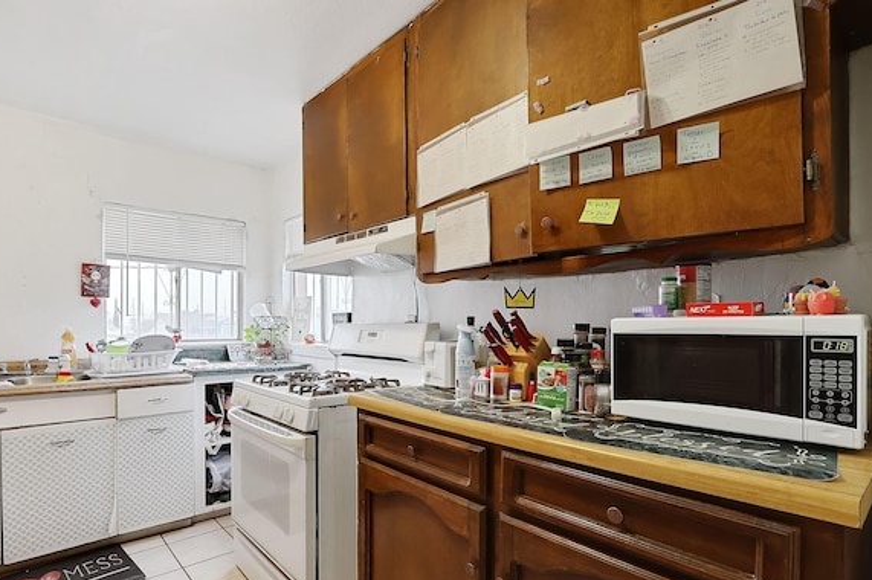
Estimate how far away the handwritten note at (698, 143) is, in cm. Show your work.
Edges: (676, 142), (720, 142)
Actual size across the line of sight ≈ 9.8 cm
Size in the image = 720 − 676 = 44 px
Focal length ≈ 450 px
Depth = focal length × actual size / size in the image = 450 × 9.8 / 44 = 100.2 cm
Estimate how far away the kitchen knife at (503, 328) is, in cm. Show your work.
Edges: (495, 309), (513, 345)
Actual size across the line of sight ≈ 13.7 cm
Size in the image = √((513 − 495)² + (345 − 309)²) = 40 px
Depth = focal length × actual size / size in the image = 450 × 13.7 / 40 = 154.1 cm
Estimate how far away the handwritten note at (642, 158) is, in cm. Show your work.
Edges: (642, 137), (642, 173)
Actual size across the line of sight ≈ 8.7 cm
Size in the image = 173 − 137 = 36 px
Depth = focal length × actual size / size in the image = 450 × 8.7 / 36 = 108.7 cm
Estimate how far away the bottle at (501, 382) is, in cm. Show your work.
Edges: (500, 364), (499, 401)
Actual size across the line of sight ≈ 12.2 cm
Size in the image = √((500 − 499)² + (401 − 364)²) = 37 px
Depth = focal length × actual size / size in the image = 450 × 12.2 / 37 = 148.4 cm
